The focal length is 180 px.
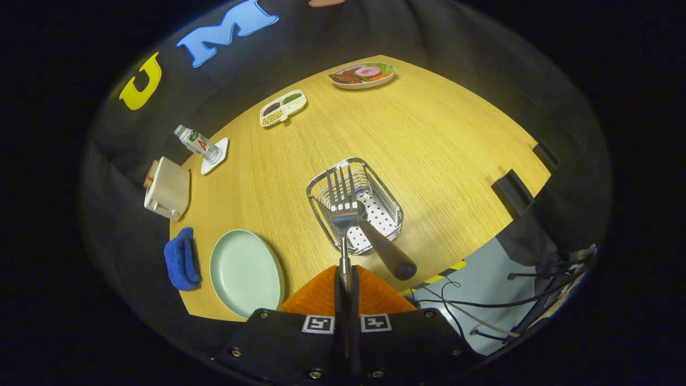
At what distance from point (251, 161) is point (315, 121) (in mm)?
227

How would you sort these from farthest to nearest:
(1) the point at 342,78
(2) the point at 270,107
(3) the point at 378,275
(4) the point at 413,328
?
1. (2) the point at 270,107
2. (1) the point at 342,78
3. (3) the point at 378,275
4. (4) the point at 413,328

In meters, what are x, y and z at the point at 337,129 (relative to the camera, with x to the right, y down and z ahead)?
(-0.013, -0.174, 0.409)

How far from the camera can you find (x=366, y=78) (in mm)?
479

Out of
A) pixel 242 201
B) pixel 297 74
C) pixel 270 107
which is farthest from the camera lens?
pixel 297 74

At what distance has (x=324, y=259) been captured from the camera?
271 millimetres

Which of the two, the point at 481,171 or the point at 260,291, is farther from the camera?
the point at 260,291

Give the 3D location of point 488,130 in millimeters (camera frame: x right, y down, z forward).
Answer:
(310, -158, 268)

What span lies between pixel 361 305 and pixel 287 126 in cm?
54.5

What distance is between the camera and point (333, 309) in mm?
77

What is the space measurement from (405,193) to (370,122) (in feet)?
0.727

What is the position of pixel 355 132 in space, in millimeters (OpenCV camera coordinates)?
(28, -155, 383)

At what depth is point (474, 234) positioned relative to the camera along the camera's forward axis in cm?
20.5

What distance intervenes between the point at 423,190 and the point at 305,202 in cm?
21.3

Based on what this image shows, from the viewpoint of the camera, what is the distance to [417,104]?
0.368 meters

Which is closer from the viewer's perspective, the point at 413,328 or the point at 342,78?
the point at 413,328

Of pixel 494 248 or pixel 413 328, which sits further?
pixel 494 248

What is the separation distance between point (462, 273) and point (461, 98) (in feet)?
3.305

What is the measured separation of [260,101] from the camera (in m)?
0.723

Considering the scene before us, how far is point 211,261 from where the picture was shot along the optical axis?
30.4 centimetres

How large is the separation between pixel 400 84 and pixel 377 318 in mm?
603

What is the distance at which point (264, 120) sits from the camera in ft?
1.774

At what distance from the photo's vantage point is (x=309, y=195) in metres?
0.211
